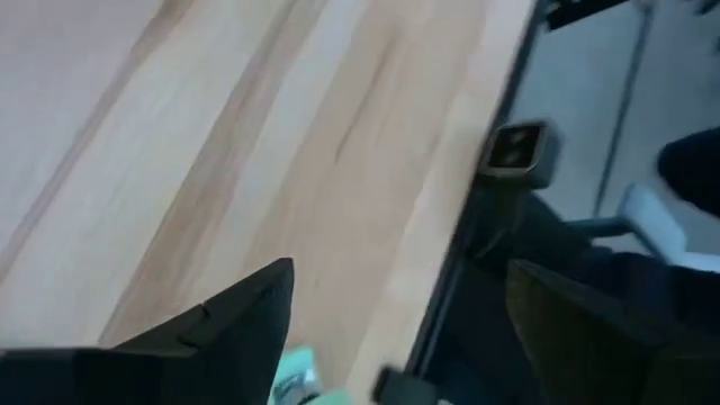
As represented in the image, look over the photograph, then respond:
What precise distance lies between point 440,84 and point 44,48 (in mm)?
230

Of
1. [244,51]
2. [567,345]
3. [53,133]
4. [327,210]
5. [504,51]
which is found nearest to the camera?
[567,345]

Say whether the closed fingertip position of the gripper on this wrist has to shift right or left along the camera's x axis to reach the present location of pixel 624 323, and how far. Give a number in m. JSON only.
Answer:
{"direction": "right", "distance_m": 0.038}

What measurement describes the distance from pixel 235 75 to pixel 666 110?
3.110 m

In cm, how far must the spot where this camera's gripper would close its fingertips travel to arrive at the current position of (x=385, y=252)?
14.0

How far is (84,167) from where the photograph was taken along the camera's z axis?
16.2 centimetres

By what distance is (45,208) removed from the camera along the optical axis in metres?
0.155

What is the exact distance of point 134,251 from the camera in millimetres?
172

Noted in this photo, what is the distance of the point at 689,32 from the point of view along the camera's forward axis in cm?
260.1

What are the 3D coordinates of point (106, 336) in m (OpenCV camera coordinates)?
(-0.118, 0.060, 0.166)

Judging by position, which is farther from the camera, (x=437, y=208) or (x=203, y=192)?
(x=437, y=208)

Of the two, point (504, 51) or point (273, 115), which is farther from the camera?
point (504, 51)

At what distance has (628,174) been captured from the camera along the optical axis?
2.150 meters

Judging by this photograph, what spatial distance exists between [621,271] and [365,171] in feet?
1.912

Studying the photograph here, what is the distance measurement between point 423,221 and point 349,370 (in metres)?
0.114

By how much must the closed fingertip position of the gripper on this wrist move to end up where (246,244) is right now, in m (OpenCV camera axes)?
(-0.074, 0.002, 0.090)

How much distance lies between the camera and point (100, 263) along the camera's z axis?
165 millimetres

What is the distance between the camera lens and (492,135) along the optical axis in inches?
11.80

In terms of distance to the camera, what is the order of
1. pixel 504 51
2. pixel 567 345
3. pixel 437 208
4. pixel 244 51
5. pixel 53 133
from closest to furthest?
pixel 567 345 → pixel 53 133 → pixel 244 51 → pixel 437 208 → pixel 504 51

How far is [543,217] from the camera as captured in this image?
746mm

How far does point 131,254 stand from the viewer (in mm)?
171

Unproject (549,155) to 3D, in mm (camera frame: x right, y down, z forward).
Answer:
(133, -36, 258)

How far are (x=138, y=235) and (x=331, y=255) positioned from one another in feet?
0.341

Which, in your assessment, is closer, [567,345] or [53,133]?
[567,345]

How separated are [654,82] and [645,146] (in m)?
0.440

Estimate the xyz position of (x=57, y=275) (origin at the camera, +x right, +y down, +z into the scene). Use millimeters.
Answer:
(-133, 30, 157)

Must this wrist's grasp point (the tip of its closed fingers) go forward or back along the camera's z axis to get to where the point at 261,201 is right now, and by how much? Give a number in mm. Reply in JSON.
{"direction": "forward", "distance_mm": 95}
